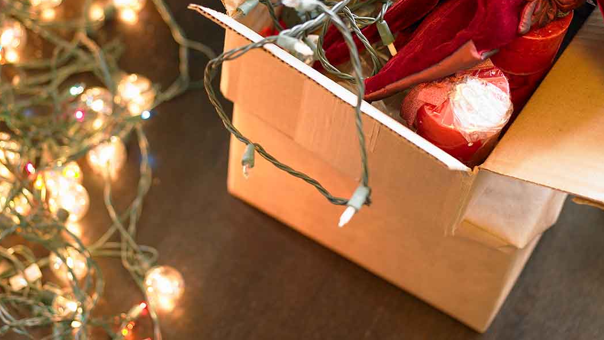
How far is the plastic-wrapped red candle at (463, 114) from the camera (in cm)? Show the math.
Edge pixels: (407, 92), (492, 148)
True span ≈ 10.3 cm
Span in the image = √((492 - 407)² + (148 - 92)²) = 102 px
Focal length ≈ 820 px
Distance from the camera = focal length × true span / span in the image = 820 × 10.3 / 102 = 82.8 cm
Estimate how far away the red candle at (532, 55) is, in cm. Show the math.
Edge pixels: (573, 13), (511, 99)
True span ≈ 11.3 cm
Span in the image = √((573 - 511)² + (99 - 13)²) = 106 px
Distance from the camera = focal length × true span / span in the image = 820 × 11.3 / 106 = 87.4 cm
